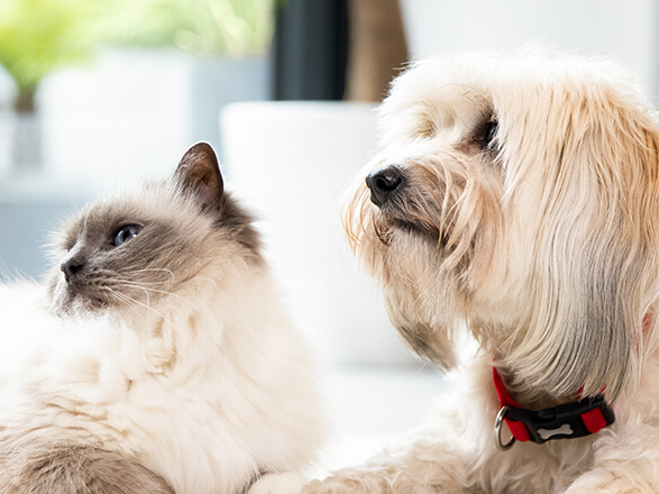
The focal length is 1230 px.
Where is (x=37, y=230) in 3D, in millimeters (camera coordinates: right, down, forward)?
(-973, -54, 4067)

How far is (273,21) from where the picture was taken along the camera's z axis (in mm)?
4179

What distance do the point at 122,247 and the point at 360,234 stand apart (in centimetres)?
27

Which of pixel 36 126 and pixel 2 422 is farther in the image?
pixel 36 126

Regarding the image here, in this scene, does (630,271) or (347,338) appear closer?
(630,271)

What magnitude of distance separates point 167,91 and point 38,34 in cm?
47

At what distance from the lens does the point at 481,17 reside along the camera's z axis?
147 inches

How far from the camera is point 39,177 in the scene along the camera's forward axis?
4.07 m

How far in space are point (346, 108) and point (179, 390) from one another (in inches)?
75.0

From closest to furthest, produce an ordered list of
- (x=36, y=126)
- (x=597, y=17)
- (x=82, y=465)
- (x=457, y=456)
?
(x=82, y=465) → (x=457, y=456) → (x=597, y=17) → (x=36, y=126)

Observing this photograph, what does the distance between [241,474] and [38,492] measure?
23 cm

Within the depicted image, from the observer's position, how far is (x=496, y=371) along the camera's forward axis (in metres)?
1.48

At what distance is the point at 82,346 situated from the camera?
4.49 feet

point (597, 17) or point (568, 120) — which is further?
point (597, 17)

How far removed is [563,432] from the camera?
1.48 meters

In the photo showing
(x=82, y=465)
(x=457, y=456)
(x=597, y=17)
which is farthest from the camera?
(x=597, y=17)

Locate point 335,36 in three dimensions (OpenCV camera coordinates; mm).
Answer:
(19, -723, 4223)

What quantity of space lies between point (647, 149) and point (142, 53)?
3.05 meters

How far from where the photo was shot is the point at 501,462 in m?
1.55

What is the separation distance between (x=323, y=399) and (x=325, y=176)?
5.60 feet

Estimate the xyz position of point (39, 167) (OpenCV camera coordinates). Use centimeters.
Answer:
(-96, -26, 406)

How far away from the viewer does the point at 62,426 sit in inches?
52.6

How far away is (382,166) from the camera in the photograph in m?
1.34
